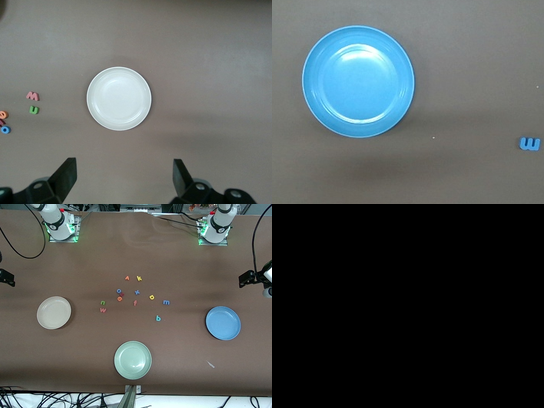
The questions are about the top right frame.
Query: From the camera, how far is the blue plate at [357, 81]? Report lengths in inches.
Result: Approximately 21.3 inches.
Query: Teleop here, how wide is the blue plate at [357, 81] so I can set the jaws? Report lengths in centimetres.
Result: Looks like 19.8 centimetres.
